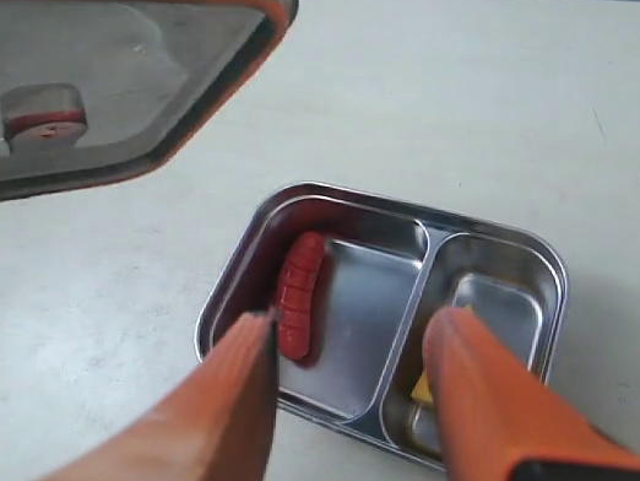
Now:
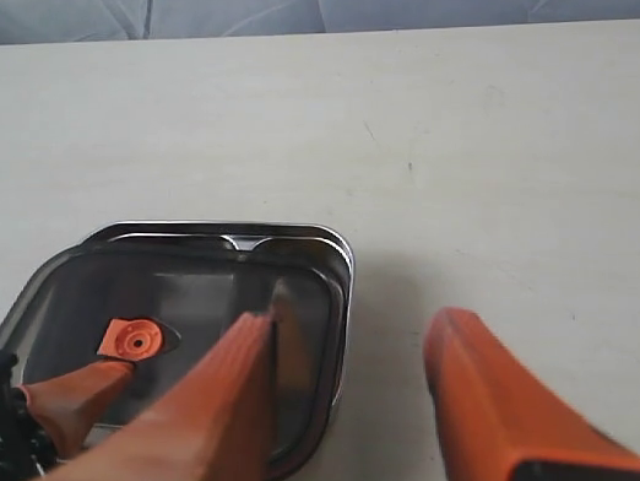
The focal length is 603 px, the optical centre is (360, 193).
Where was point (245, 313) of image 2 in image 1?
[428, 316]
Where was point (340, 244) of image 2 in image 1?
[547, 257]
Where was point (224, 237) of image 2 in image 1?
[416, 221]
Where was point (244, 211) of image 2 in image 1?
[434, 190]
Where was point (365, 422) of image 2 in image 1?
hidden
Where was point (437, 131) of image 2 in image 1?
out of view
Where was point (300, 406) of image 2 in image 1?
hidden
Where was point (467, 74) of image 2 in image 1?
out of view
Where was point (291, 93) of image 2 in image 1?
[507, 63]
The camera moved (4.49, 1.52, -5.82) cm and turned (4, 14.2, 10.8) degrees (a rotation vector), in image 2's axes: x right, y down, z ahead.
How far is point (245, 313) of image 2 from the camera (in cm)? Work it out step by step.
Same point in image 1: (428, 316)
Lens distortion: small
With the camera's turn undone = (428, 316) rotated by (-4, -14.2, -10.8) degrees = (305, 359)
Shift in x = 305 - 245 = 60 px
Pixels from centre = 305 - 360 = -55 px
Depth = (focal length · move right - pixels from centre · move ahead) / shift = (603 · 4.49 - (-55) · (-5.82)) / 60 = (2707.47 - 320.1) / 60 = 2387.37 / 60 = 39.8 cm
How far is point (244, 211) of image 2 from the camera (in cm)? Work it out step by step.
Same point in image 1: (434, 190)
Lens distortion: small
With the camera's turn undone = (434, 190) rotated by (-4, -14.2, -10.8) degrees = (287, 232)
Shift in x = 287 - 244 = 43 px
Pixels from centre = 287 - 360 = -73 px
Depth = (focal length · move right - pixels from centre · move ahead) / shift = (603 · 4.49 - (-73) · (-5.82)) / 43 = (2707.47 - 424.86) / 43 = 2282.61 / 43 = 53.1 cm
